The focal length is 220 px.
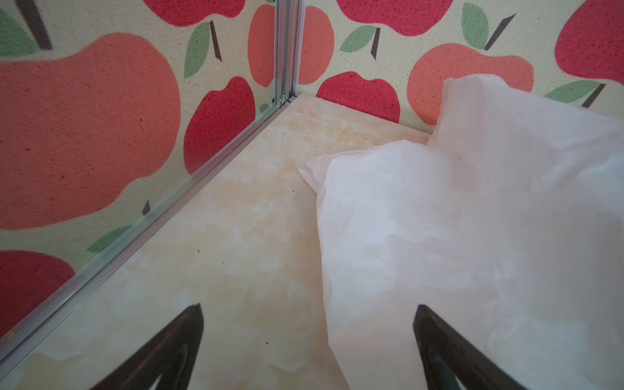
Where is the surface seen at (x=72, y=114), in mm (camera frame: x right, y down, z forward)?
(-185, -56, 172)

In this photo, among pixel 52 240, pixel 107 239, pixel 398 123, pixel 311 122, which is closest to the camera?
pixel 52 240

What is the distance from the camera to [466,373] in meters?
0.063

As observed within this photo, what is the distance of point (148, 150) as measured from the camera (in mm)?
246

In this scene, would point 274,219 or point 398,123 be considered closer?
point 274,219

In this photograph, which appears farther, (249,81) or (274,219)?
(249,81)

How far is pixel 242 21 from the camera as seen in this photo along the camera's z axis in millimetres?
320

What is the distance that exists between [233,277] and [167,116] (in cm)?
19.0

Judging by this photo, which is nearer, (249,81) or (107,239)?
(107,239)

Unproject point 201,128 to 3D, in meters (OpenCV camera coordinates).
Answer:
(-0.151, -0.084, 0.313)

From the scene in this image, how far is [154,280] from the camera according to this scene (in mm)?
181

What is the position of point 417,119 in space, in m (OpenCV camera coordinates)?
(0.224, -0.136, 0.442)

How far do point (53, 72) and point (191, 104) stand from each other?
5.22 inches

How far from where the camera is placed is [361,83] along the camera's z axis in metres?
0.444

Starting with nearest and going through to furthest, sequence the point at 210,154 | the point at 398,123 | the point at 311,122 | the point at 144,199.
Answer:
the point at 144,199, the point at 210,154, the point at 311,122, the point at 398,123

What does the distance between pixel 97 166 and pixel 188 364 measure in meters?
0.209

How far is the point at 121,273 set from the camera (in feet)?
0.592

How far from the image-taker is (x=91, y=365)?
14.2cm

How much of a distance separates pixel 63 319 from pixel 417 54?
1.747ft

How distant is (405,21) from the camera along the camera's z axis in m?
0.364

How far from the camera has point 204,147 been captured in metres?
0.334

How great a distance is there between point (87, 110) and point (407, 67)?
45.2cm

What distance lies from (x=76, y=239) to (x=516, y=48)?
0.610 metres
